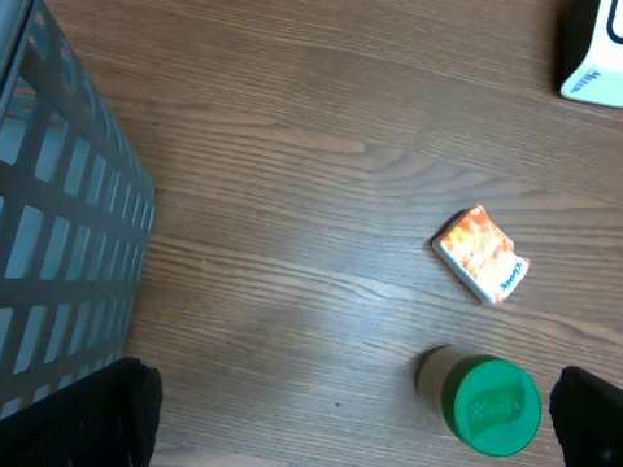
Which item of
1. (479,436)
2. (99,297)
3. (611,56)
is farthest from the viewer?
(611,56)

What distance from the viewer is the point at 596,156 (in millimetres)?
401

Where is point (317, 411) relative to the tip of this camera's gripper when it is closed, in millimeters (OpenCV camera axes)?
(-3, 117, 261)

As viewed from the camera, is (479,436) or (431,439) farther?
(431,439)

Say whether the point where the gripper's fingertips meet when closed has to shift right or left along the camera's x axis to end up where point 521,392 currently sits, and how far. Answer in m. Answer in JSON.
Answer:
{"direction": "right", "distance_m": 0.139}

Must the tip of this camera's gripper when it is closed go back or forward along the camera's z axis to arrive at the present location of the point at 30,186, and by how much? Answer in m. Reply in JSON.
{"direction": "forward", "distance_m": 0.058}

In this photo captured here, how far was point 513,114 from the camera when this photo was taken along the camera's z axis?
403mm

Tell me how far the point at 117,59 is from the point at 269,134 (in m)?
0.150

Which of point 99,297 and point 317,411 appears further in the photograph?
point 317,411

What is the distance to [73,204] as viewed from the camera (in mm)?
189

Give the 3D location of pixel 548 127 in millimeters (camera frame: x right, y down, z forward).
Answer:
(238, -107, 403)

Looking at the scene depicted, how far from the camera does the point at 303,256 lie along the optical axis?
374 millimetres

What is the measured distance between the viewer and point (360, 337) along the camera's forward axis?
1.200 ft

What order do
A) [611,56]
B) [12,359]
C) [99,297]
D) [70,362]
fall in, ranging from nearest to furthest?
[12,359], [70,362], [99,297], [611,56]

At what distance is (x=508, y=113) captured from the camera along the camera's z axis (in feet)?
1.321

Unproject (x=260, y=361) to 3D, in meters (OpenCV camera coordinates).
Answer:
(-0.042, 0.108, 0.359)

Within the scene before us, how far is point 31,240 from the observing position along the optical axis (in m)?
0.160

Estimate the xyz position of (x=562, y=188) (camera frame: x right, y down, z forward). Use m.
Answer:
(0.248, -0.044, 0.394)

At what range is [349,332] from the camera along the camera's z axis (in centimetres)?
36.6

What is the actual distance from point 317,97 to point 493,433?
0.313 metres

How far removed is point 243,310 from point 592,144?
37.9 centimetres

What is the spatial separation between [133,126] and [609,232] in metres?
0.460

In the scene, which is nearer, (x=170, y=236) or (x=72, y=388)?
(x=72, y=388)

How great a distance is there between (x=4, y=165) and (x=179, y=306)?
0.794 ft

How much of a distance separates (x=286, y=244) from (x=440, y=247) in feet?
0.442

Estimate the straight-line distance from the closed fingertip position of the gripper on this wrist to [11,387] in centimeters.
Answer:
13.7

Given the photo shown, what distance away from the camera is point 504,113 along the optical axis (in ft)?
1.321
